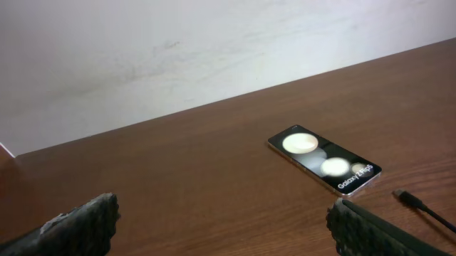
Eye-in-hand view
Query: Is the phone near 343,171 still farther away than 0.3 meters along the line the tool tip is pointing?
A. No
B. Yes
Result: A
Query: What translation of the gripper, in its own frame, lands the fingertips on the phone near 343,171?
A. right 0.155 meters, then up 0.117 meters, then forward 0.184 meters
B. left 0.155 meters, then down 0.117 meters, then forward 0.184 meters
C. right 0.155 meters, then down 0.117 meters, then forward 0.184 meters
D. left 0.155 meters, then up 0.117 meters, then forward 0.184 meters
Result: C
